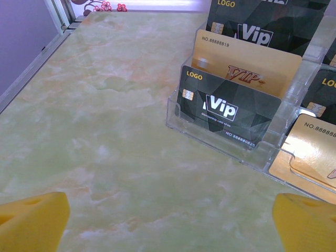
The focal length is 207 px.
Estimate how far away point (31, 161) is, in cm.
19.0
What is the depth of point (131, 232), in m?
0.148
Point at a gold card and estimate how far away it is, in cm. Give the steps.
Location: (246, 65)
Opposite edges: (193, 50), (293, 77)
Size in pixels = sqrt((293 - 193)^2 + (77 - 50)^2) = 104 px
Physical size ≈ 8.5 cm
Distance from the camera = focal length * physical size / size in pixels = 207 * 8.5 / 104 = 16.9 cm
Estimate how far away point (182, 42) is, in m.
0.314
